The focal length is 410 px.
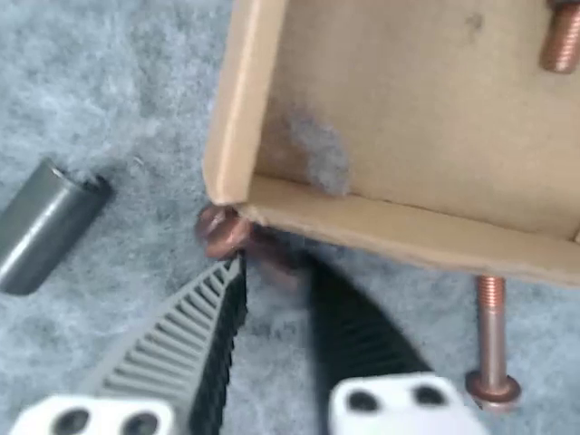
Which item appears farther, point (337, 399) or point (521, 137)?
point (521, 137)

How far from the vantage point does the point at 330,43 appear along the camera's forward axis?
0.118m

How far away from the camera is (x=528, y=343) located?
0.167 m

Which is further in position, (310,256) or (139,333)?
(310,256)

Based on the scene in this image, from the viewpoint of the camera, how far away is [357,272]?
14.3cm

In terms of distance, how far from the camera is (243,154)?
0.080m

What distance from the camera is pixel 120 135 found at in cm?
11.4

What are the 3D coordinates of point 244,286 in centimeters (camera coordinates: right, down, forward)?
(-1.1, 2.1, 12.1)

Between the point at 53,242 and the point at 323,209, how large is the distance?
7.1cm

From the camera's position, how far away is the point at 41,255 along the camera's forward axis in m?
0.107

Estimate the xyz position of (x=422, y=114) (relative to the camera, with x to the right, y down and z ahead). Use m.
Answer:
(0.044, -0.032, 0.128)

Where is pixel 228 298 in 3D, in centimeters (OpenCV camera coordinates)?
(-1.4, 2.1, 10.7)

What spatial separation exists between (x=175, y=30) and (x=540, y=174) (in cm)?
12.5

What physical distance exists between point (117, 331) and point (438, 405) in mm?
100

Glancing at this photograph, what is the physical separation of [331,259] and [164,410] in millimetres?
81

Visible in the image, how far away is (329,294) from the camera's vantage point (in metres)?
0.111

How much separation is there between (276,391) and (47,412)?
0.303 ft

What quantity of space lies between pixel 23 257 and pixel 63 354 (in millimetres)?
45

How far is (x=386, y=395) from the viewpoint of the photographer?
7.3 centimetres

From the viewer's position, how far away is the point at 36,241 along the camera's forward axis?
104 mm

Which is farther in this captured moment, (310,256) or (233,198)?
(310,256)
